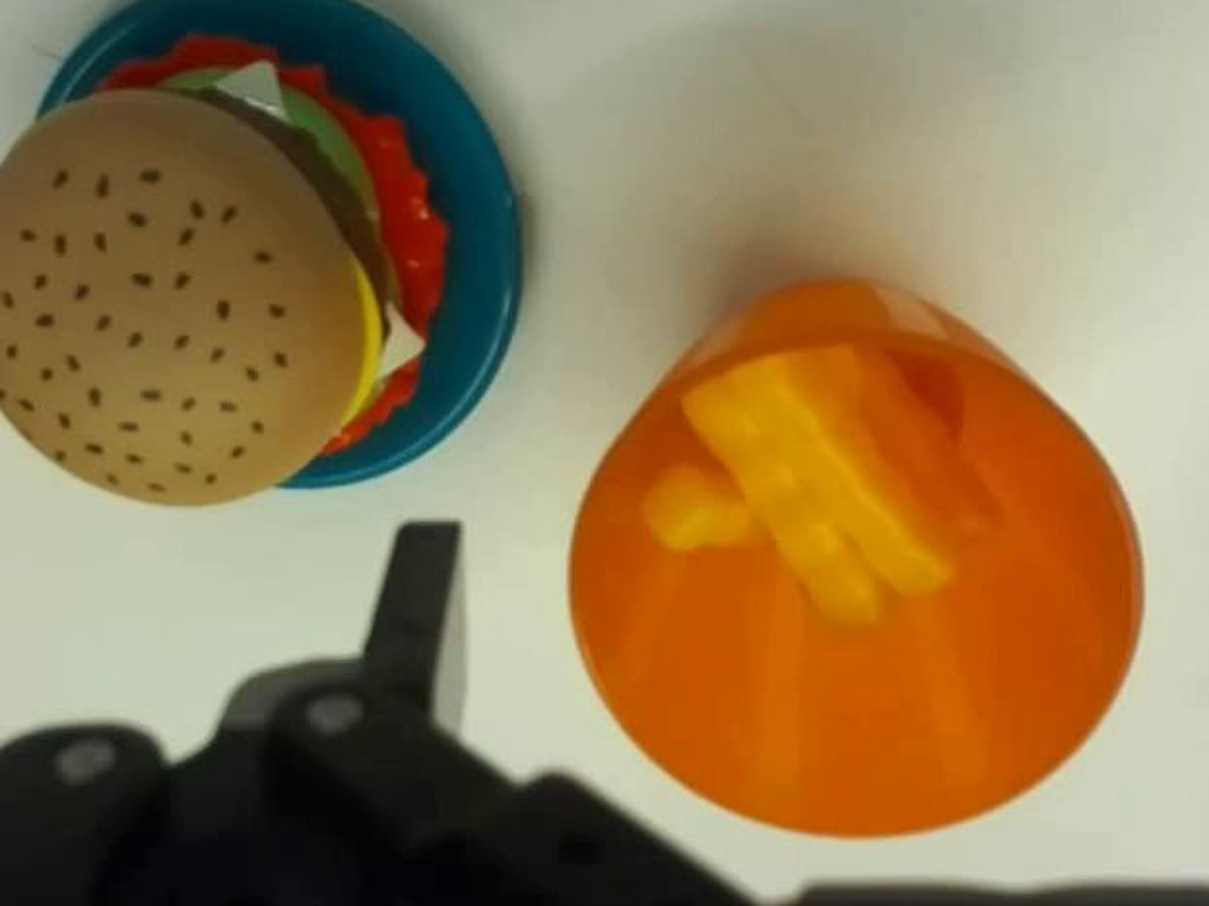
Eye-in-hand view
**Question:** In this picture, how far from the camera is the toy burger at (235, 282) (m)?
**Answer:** 0.212

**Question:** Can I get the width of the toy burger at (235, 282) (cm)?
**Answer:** 9.1

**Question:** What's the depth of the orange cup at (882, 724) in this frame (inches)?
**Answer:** 8.8

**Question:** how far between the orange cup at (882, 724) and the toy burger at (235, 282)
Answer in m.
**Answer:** 0.121

